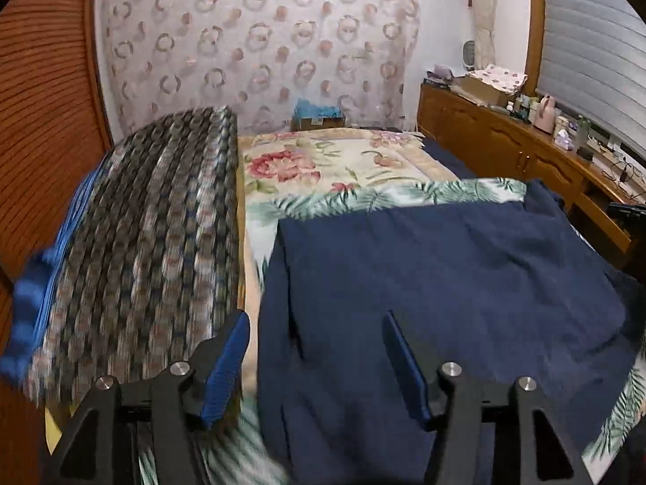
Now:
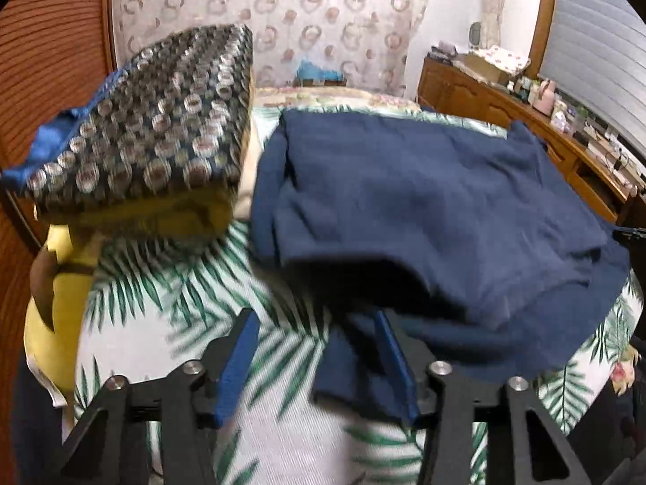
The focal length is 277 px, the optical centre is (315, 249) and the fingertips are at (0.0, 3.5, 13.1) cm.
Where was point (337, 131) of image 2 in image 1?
[343, 248]
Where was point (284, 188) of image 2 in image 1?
[290, 359]
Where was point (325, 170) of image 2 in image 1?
[332, 320]
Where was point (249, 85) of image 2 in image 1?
[236, 204]
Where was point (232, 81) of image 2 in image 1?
[214, 219]
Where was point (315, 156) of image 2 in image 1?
[321, 300]
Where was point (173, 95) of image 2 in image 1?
[148, 248]
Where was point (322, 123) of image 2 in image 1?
[326, 237]
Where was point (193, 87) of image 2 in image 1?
[168, 233]
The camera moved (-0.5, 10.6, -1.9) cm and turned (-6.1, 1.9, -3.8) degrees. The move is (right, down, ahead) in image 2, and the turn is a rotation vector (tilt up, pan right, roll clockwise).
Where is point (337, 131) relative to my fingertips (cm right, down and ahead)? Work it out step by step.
In image 1: (343, 248)
Lens distortion: too large to triangulate
Estimated depth ~ 26.1 cm
Right of the camera ~ 2.2 cm
Down from the camera ~ -11.9 cm
Offset = (right, down, depth) - fingertips = (2.2, -11.9, 26.1) - (0.0, 3.5, 13.1) = (2.2, -15.4, 13.0) cm
Between the fingers? no
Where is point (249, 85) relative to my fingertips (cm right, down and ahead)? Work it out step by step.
In image 1: (236, 204)
Lens distortion: too large to triangulate
Estimated depth ~ 24.5 cm
Right of the camera ~ -6.8 cm
Down from the camera ~ -17.0 cm
Offset = (right, down, depth) - fingertips = (-6.8, -17.0, 24.5) - (0.0, 3.5, 13.1) = (-6.8, -20.5, 11.4) cm
Between the fingers? no
